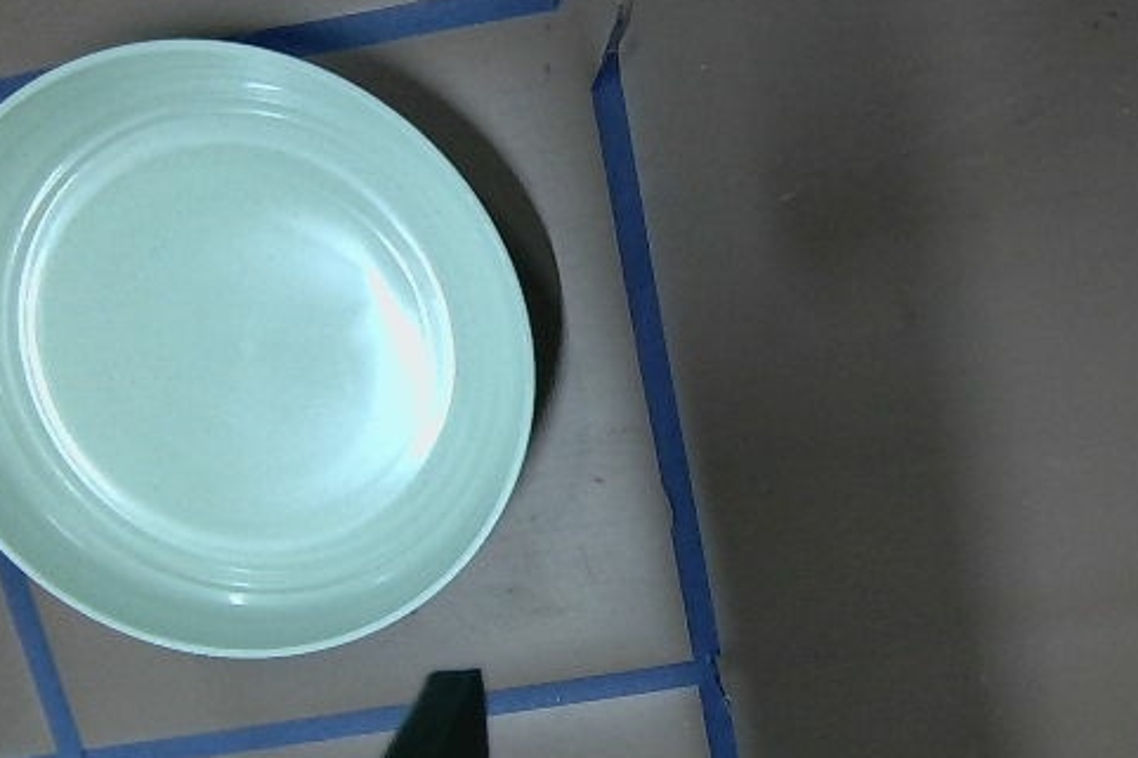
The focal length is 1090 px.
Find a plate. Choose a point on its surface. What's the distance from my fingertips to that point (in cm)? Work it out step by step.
Where the fingertips would meet: pixel (792, 739), depth ~ 16.0 cm
Plate: pixel (242, 353), depth ~ 36.2 cm
Forward = object depth - fingertip depth = 36.2 - 16.0 = 20.2 cm
Right of the fingertips ~ -16.6 cm
Down from the fingertips ~ -5.5 cm
Distance = sqrt(forward**2 + right**2 + down**2) = sqrt(20.2**2 + (-16.6)**2 + (-5.5)**2) = 26.7 cm
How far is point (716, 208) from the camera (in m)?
0.354
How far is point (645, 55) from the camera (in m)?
0.344
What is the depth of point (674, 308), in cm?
36.1
